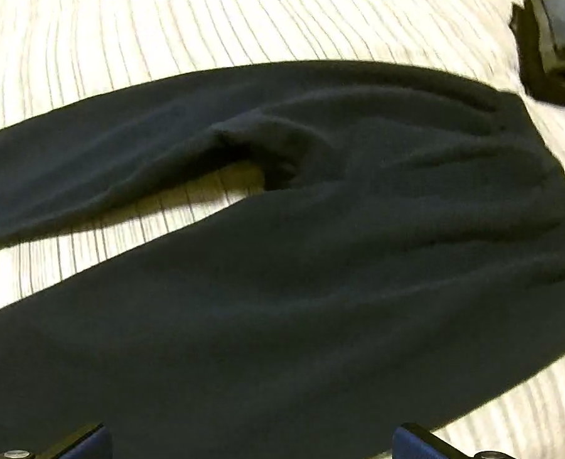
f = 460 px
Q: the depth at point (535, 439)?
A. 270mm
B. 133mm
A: A
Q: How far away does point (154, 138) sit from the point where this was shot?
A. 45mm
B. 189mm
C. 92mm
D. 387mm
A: D
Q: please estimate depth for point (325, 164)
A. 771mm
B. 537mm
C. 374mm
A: C
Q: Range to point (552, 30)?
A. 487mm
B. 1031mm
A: A
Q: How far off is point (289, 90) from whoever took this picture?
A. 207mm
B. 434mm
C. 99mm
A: B
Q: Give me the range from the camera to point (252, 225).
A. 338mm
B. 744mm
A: A
